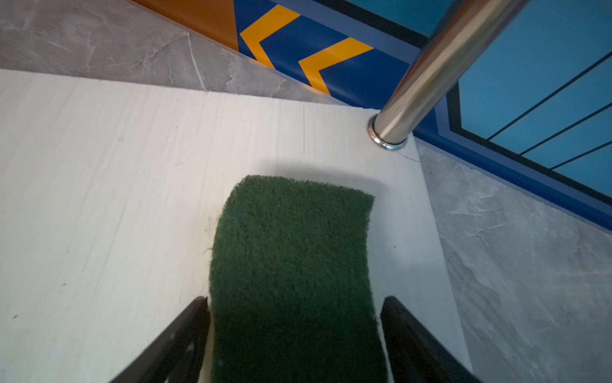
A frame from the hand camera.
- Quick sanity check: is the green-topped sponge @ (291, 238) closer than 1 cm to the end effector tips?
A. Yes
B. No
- B
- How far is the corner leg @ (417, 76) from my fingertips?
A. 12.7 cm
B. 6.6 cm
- A
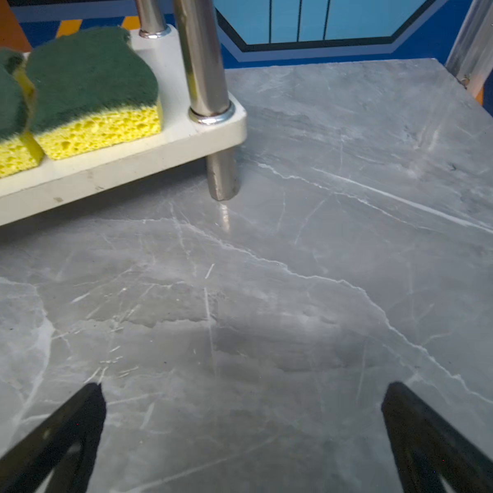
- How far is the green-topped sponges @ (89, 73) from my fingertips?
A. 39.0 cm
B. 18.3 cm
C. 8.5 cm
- B
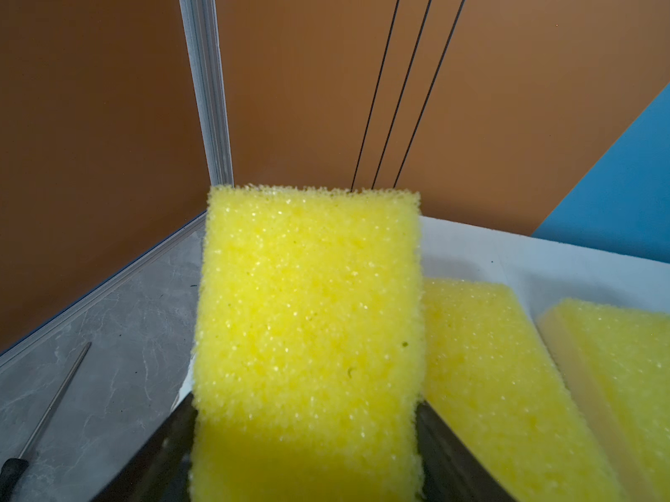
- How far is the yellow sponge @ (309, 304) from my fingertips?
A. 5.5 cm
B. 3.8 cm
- B
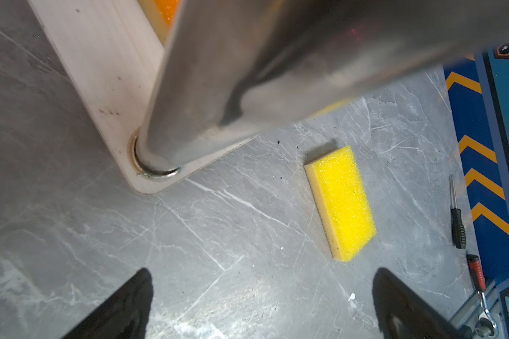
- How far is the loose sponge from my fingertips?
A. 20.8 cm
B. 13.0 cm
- A
